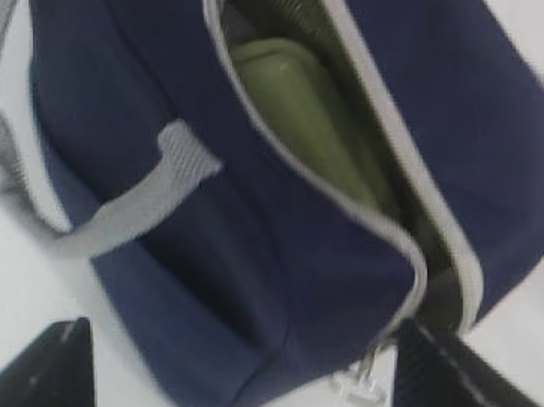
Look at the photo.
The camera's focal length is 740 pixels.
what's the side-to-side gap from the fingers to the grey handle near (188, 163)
It's 1.6 centimeters to the left.
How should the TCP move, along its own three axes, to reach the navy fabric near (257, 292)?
You'd move 0.5 centimeters to the right, 5.2 centimeters down and 11.6 centimeters forward.
